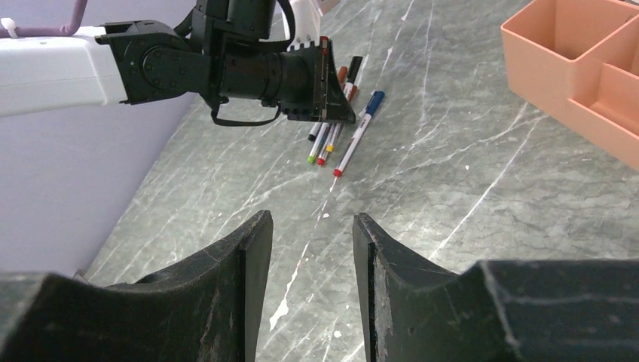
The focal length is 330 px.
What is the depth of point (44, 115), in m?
0.594
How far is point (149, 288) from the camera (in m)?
0.065
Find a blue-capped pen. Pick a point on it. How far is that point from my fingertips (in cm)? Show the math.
Where the fingertips would meet: pixel (312, 220), depth ≈ 14.9 cm
Blue-capped pen: pixel (378, 96), depth ≈ 46.5 cm
Ahead = object depth - fingertip depth = 46.5 - 14.9 = 31.6 cm
Right of the fingertips ≈ 8.1 cm
Down from the fingertips ≈ -13.7 cm
Total distance = √(ahead² + right² + down²) = √(31.6² + 8.1² + (-13.7)²) = 35.4 cm
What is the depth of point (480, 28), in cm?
44.1
